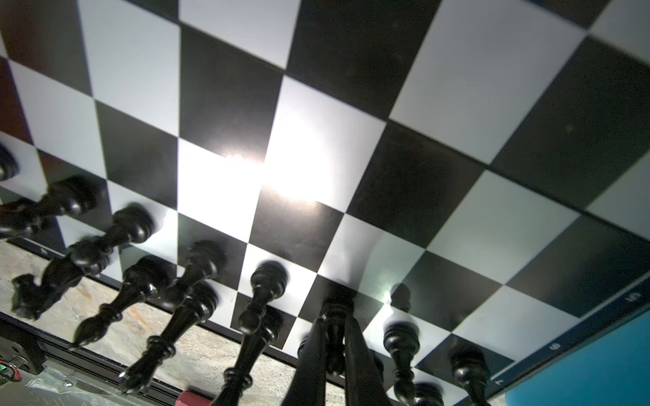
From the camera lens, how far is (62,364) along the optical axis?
0.245 metres

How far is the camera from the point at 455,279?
0.283ft

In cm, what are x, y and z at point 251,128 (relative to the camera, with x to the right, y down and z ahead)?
(-2.7, -2.1, 7.4)

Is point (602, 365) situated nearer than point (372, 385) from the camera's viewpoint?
No

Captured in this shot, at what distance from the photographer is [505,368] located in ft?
0.341

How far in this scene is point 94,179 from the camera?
0.315ft

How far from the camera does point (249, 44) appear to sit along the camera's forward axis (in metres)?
0.063

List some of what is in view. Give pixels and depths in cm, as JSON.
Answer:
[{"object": "board", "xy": [229, 88], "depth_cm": 6.9}]

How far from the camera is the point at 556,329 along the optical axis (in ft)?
0.291

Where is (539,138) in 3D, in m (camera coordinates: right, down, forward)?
(0.055, -0.015, 0.061)

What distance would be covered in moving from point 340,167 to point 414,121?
0.025 m

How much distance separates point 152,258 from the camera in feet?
0.371

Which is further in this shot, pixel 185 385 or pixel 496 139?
pixel 185 385

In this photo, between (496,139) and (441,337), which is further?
(441,337)

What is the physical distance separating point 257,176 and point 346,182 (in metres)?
0.032

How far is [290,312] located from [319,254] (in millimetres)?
41

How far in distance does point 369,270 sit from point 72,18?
0.122 m

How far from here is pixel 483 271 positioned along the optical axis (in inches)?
3.25
